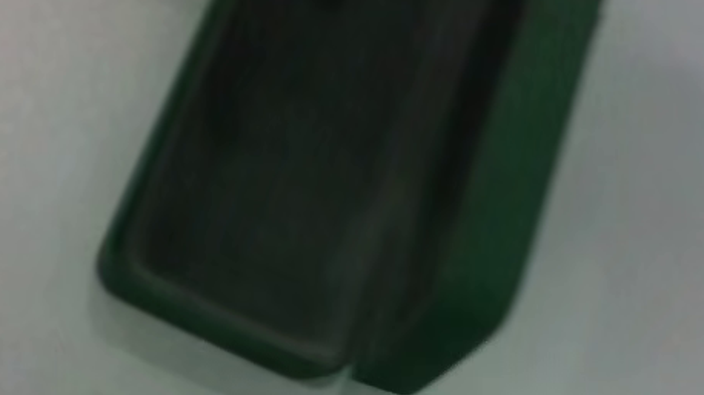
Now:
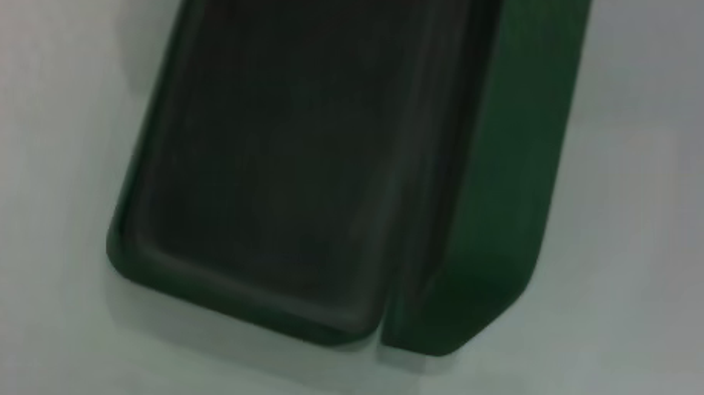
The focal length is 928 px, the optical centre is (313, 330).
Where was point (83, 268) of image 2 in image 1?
[71, 279]
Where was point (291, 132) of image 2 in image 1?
[281, 174]
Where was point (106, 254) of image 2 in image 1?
[95, 270]
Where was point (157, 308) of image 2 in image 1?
[138, 326]
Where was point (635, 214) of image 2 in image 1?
[588, 288]
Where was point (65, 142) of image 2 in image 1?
[66, 157]
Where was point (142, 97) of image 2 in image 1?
[143, 124]
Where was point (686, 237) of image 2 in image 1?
[632, 315]
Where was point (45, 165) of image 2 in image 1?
[44, 177]
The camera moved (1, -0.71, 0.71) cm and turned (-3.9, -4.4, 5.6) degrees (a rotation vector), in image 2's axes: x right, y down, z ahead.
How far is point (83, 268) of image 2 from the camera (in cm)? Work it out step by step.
Same point in image 1: (71, 279)
Lens distortion: small
Without the rotation = (71, 279) rotated by (3.9, 4.4, -5.6) degrees = (138, 237)
Parallax in x = 138 - 83 = 55 px
Pixels from centre = 138 - 313 = -175 px
Depth = (focal length * move right - pixels from centre * move ahead) / parallax = (928 * 1 - (-175) * 0.71) / 55 = (928 - (-124.25)) / 55 = 1052.25 / 55 = 19.1 cm
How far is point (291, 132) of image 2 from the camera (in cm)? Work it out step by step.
Same point in image 1: (281, 174)
Lens distortion: small
Without the rotation = (281, 174) rotated by (3.9, 4.4, -5.6) degrees = (334, 109)
Parallax in x = 334 - 291 = 43 px
Pixels from centre = 334 - 313 = 21 px
Depth = (focal length * move right - pixels from centre * move ahead) / parallax = (928 * 1 - 21 * 0.71) / 43 = (928 - 14.91) / 43 = 913.09 / 43 = 21.2 cm
